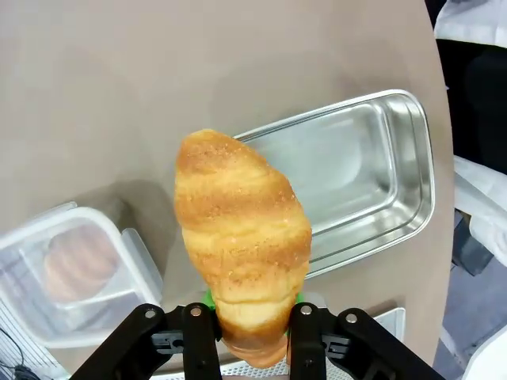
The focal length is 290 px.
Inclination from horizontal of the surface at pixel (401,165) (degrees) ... 69°
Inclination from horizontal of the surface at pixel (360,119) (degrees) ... 5°
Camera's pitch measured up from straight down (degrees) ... 18°
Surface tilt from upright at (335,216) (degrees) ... 66°
